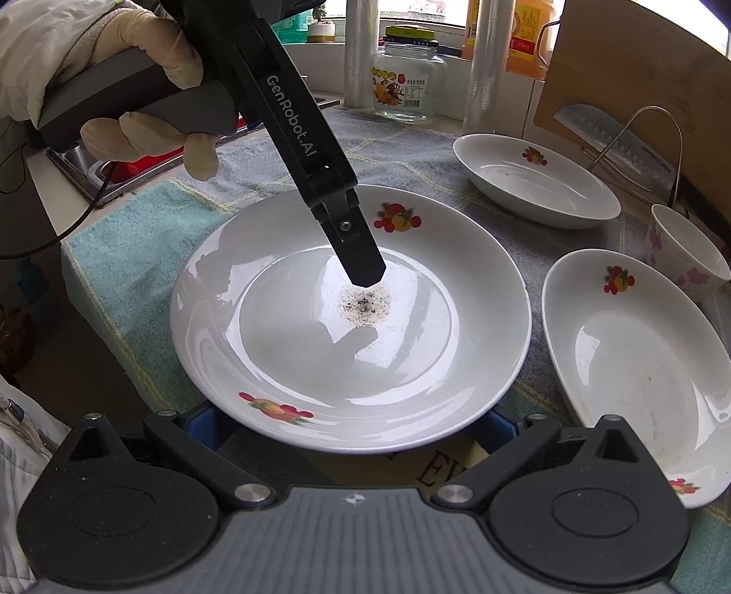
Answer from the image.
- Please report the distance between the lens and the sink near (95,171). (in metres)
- 0.394 m.
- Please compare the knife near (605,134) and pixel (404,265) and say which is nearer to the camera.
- Pixel (404,265).
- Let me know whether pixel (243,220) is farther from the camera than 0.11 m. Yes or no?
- Yes.
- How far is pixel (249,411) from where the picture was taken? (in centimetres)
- 10.4 cm.
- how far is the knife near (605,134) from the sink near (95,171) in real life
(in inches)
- 28.3 in.
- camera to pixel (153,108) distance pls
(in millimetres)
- 129 mm.
